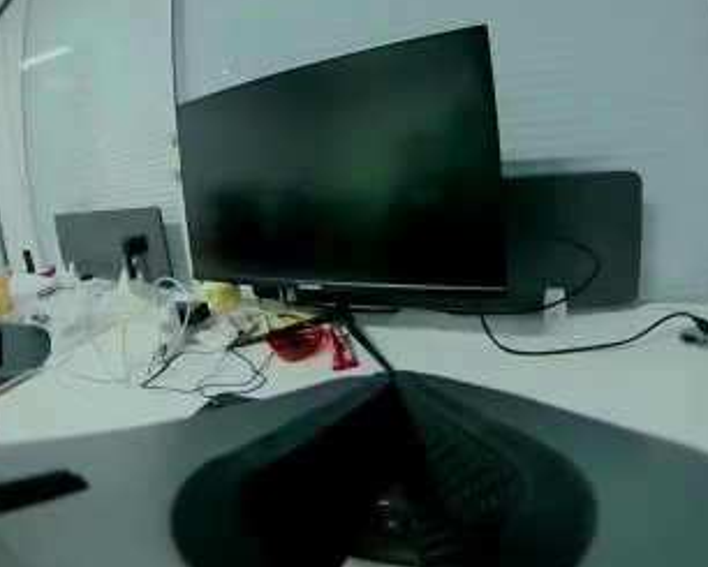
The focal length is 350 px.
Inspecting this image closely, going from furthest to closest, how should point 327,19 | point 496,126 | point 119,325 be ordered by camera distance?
point 119,325
point 327,19
point 496,126

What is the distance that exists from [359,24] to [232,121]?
323mm

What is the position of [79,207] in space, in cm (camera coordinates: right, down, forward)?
(-109.2, -24.8, 119.8)

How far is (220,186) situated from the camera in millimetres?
619

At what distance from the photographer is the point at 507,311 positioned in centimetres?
60.2

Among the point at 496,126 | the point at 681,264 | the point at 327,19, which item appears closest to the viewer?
the point at 496,126

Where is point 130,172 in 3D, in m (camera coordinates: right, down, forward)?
(-0.712, -0.316, 0.980)

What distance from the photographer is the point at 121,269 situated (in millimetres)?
1064

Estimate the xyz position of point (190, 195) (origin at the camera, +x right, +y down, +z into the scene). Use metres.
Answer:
(-0.333, -0.166, 0.667)

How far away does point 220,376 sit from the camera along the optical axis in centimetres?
55.8

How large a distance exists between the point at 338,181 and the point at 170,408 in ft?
1.340

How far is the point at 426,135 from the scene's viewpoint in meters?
0.420

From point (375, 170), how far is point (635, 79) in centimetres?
48.5

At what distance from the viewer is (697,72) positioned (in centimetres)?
35.6

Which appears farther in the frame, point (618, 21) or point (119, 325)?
point (119, 325)

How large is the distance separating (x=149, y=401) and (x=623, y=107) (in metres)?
0.899

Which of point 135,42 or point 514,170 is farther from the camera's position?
point 135,42

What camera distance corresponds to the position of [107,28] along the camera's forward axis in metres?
0.880

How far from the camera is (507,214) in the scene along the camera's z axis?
53.8 cm

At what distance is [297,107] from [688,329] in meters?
0.722

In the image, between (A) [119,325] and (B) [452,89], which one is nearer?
(B) [452,89]

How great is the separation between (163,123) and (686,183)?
1227 mm

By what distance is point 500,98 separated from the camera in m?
0.528
